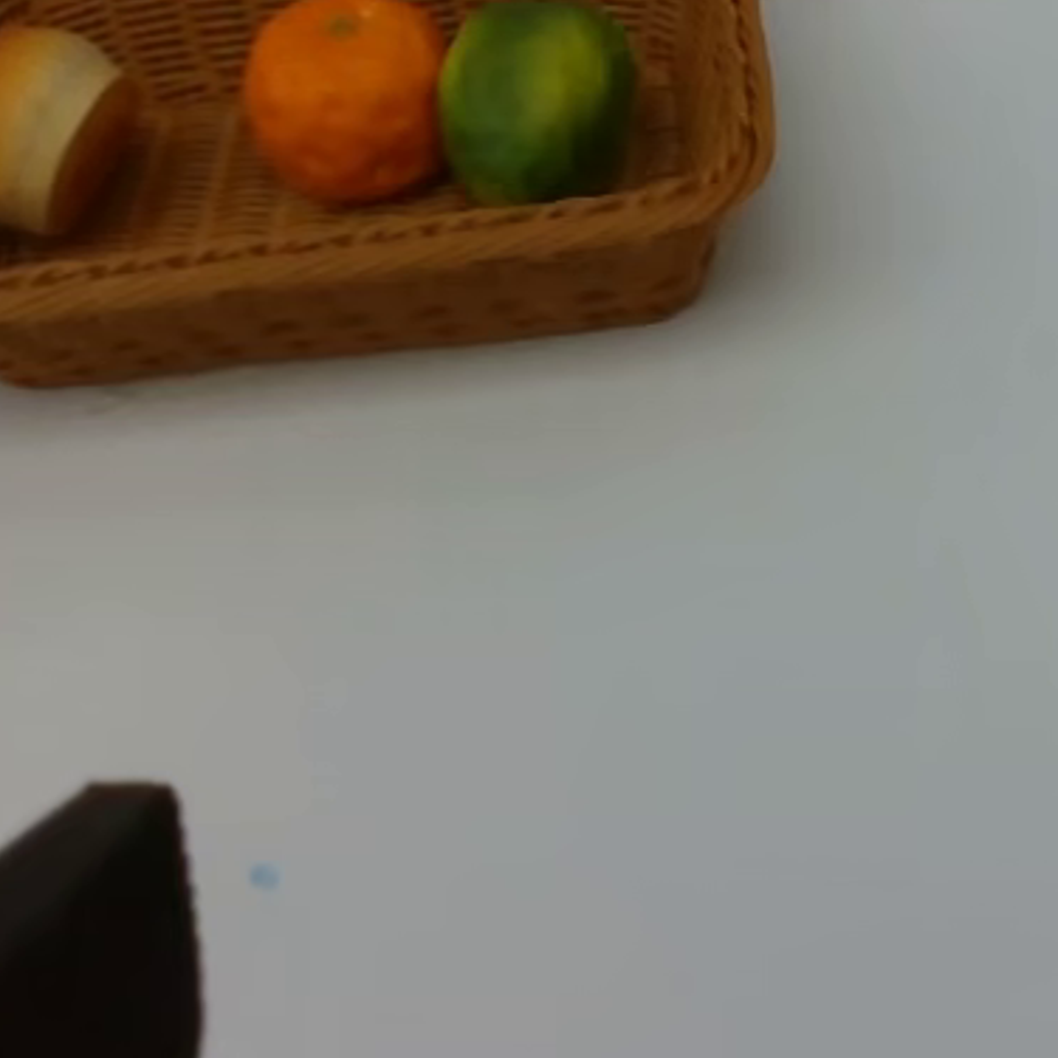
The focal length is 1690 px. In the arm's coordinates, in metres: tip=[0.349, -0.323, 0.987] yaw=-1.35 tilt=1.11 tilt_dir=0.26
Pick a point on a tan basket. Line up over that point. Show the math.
Tan basket: at (201, 269)
Going straight down, the gripper lands: below the picture
Gap right in the picture ~ -0.177 m
Gap up in the picture ~ 0.308 m
Picture right, in the arm's axes = (cos(yaw), sin(yaw)) = (cos(-1.35), sin(-1.35)) = (0.219, -0.976)
Picture up, in the arm's axes = (-sin(yaw), cos(yaw)) = (0.976, 0.219)
Move = gap right * picture right + gap up * picture up = -0.177 * (0.219, -0.976) + 0.308 * (0.976, 0.219) = (0.262, 0.240) m
Goal = tip + move = (0.349, -0.323) + (0.262, 0.240) = (0.611, -0.083) m
Length of the move = sqrt(0.262**2 + 0.240**2) = 0.355 m
Lined up before moving (within 0.02 m)? 0.355 >= 0.02, so no
